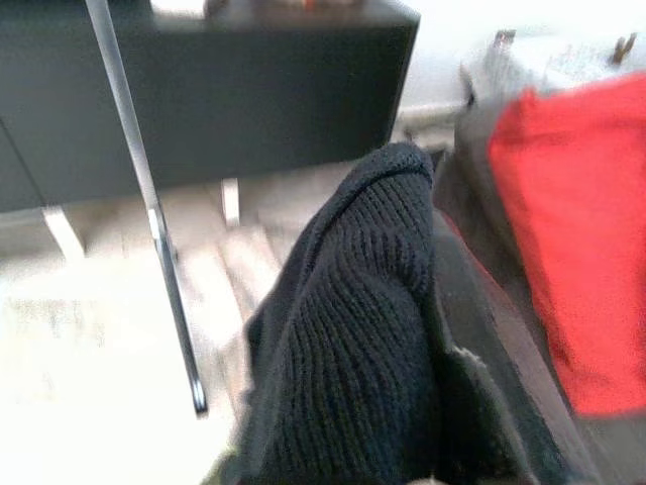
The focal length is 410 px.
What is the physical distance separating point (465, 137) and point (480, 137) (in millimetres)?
30

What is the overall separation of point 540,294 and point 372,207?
42.4cm

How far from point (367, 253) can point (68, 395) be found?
2.905 ft

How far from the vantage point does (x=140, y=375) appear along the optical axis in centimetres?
78.4

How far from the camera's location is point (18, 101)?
63.0cm

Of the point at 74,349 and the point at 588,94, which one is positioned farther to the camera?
the point at 74,349

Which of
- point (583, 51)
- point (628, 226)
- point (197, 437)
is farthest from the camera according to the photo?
point (583, 51)

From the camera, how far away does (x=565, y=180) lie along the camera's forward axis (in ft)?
1.295

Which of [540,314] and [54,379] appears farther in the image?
[54,379]

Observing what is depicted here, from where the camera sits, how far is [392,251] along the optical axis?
0.062 m

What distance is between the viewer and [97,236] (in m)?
1.005

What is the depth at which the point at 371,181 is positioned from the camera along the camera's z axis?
0.071 metres

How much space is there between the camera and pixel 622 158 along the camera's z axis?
1.259ft

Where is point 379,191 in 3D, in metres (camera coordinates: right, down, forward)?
(0.009, -0.008, 0.069)

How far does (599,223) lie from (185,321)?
2.008 feet

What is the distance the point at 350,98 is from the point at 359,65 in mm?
68

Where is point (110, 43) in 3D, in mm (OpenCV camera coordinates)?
(-241, -214, 455)

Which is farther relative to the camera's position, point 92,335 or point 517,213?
point 92,335

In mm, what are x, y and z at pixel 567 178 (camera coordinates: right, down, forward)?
(231, -56, 394)

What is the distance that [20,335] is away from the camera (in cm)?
81.3

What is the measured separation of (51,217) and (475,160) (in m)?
0.845

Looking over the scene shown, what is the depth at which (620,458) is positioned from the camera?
42.5 cm

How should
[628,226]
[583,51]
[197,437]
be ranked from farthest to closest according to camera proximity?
1. [583,51]
2. [197,437]
3. [628,226]
